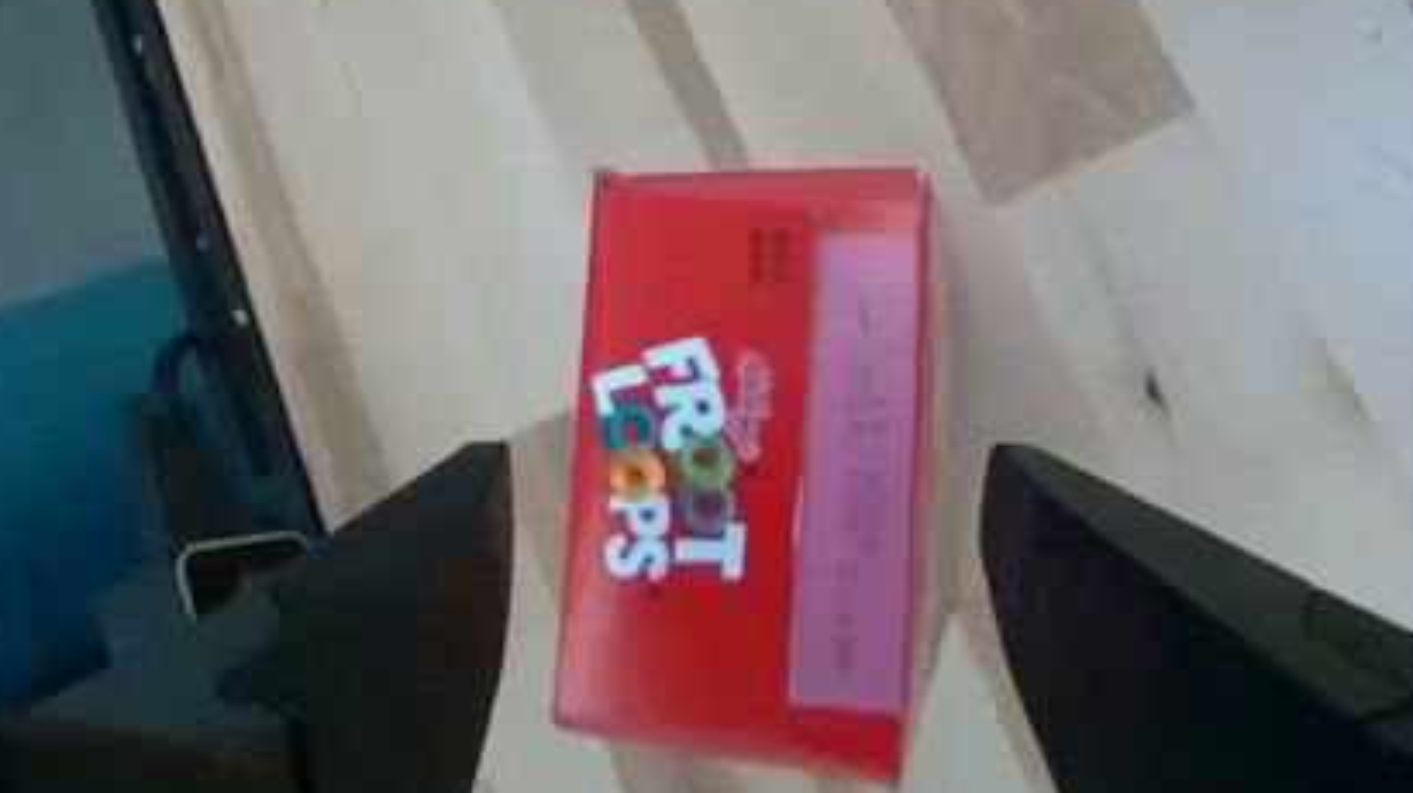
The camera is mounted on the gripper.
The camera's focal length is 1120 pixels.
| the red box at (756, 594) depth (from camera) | 13.1 cm |
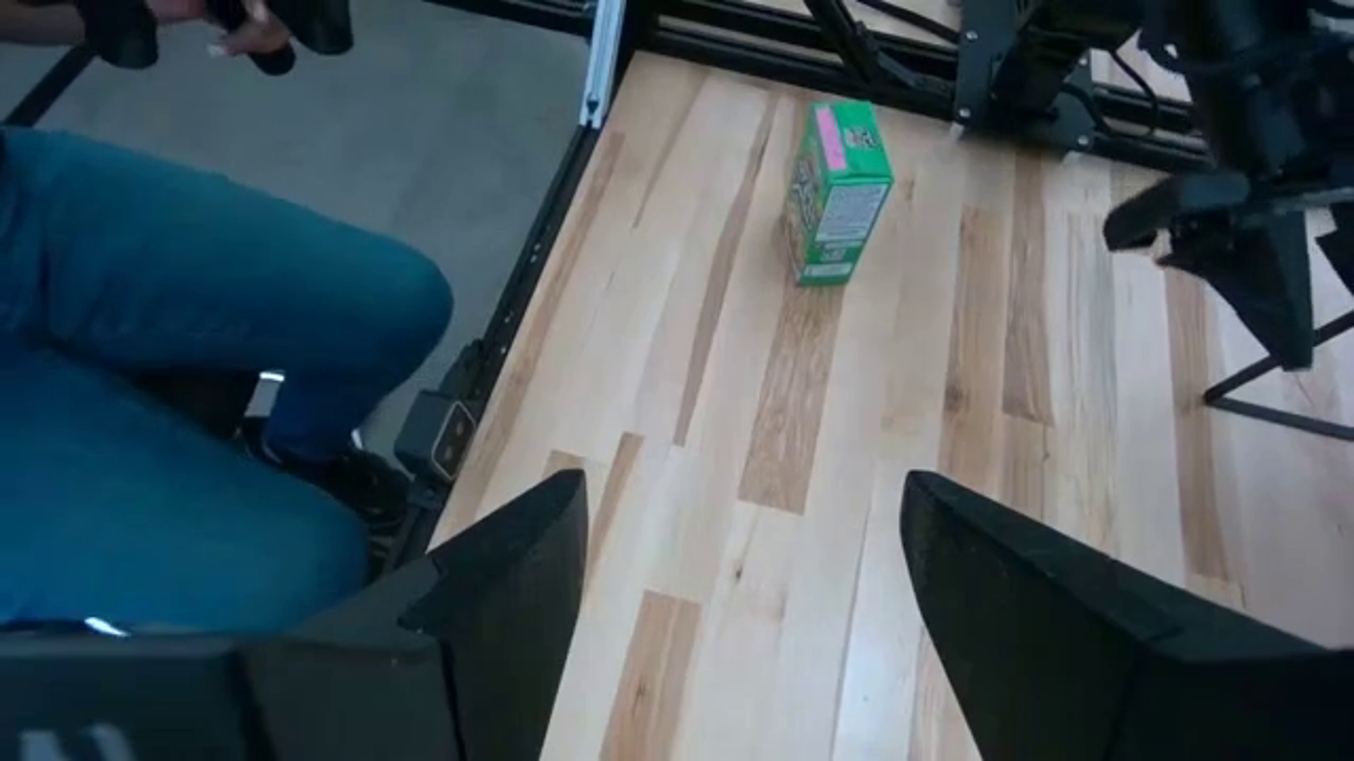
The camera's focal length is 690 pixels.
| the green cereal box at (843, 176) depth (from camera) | 44.2 cm |
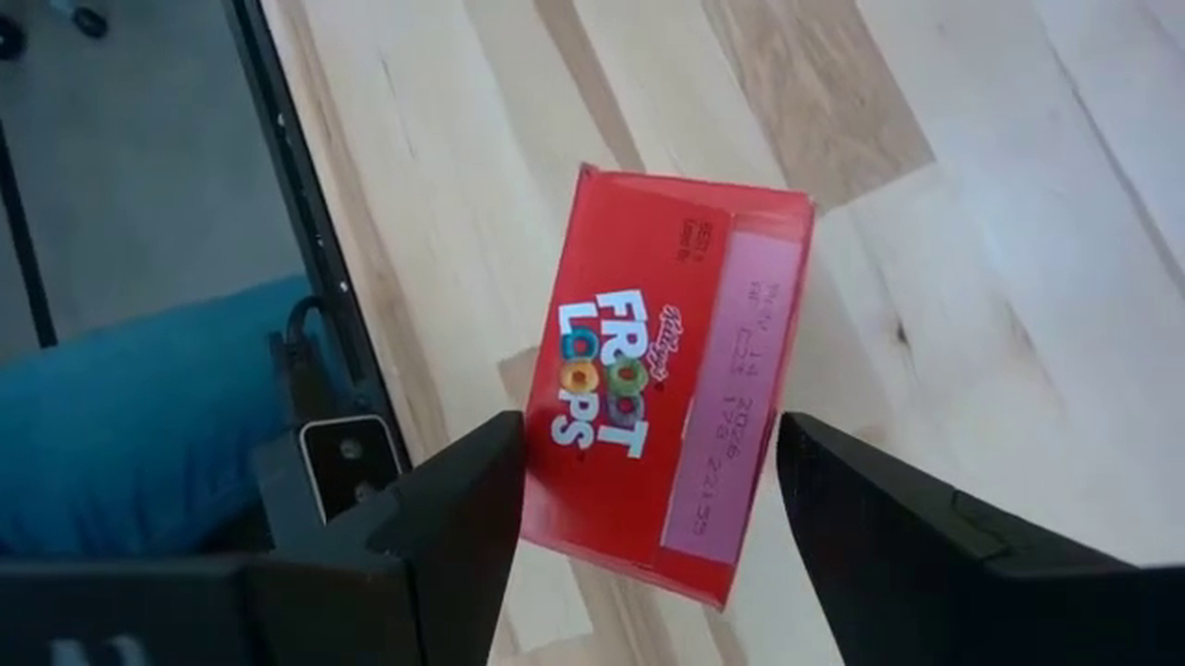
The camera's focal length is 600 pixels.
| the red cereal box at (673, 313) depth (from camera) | 10.2 cm |
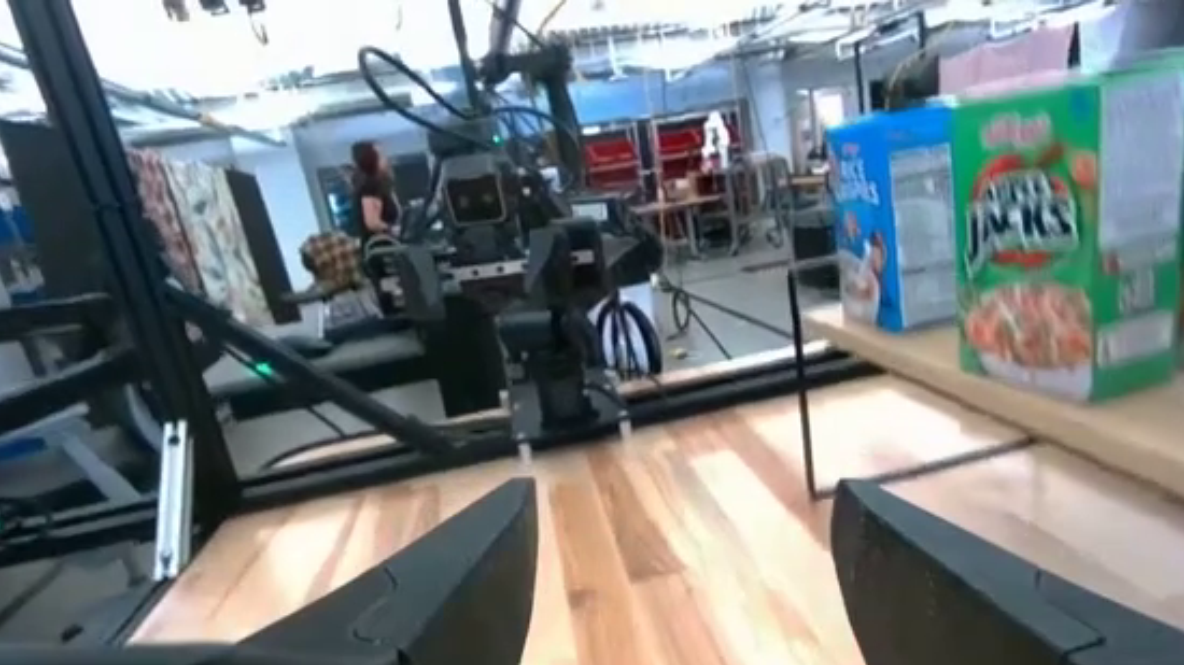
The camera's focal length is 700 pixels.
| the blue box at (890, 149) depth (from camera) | 38.1 cm |
